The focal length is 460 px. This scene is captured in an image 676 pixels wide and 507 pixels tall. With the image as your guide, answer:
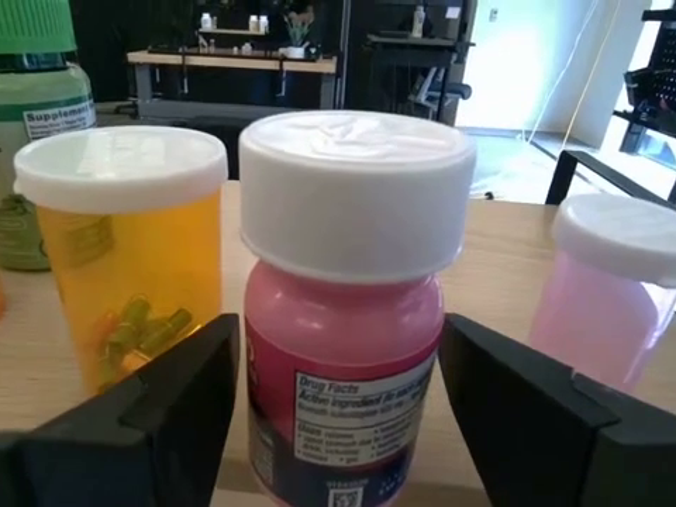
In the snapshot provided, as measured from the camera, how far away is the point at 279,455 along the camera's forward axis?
8.8 centimetres

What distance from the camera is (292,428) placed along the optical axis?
8.3cm

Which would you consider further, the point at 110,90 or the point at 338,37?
the point at 110,90

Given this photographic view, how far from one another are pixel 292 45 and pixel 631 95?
5.781 ft

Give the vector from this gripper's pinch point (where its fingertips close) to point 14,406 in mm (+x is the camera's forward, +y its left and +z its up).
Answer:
(6, 89, -23)

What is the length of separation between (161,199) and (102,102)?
200.74 inches

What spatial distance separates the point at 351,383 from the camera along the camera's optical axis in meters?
0.076

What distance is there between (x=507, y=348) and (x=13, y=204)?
16.8 centimetres

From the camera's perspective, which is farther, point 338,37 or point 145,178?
point 338,37

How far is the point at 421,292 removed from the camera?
0.078 metres

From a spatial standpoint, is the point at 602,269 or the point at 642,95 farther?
the point at 642,95

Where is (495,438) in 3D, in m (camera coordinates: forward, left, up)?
(0.088, -0.029, -0.035)

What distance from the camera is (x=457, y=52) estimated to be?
284.9 cm

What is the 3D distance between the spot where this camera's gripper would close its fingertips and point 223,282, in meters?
0.086

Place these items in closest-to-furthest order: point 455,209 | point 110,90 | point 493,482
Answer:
point 455,209, point 493,482, point 110,90

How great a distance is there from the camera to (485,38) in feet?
13.273

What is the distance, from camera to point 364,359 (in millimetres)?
74

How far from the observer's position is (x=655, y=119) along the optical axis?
1851mm

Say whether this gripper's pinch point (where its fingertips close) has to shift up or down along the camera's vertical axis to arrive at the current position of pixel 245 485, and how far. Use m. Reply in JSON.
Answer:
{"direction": "down", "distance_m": 0.037}

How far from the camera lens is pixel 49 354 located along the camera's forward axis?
133 millimetres

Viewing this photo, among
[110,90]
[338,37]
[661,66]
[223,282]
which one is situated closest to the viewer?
[223,282]

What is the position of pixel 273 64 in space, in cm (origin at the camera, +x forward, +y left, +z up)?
(256.7, 36.8, 107.8)

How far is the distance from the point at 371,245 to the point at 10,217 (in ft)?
0.508

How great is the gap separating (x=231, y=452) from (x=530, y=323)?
116mm

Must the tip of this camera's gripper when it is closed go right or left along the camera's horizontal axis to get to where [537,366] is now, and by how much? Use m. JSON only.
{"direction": "right", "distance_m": 0.030}

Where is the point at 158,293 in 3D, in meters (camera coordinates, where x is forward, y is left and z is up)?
(0.099, 0.040, -0.009)

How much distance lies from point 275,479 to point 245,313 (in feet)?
0.120
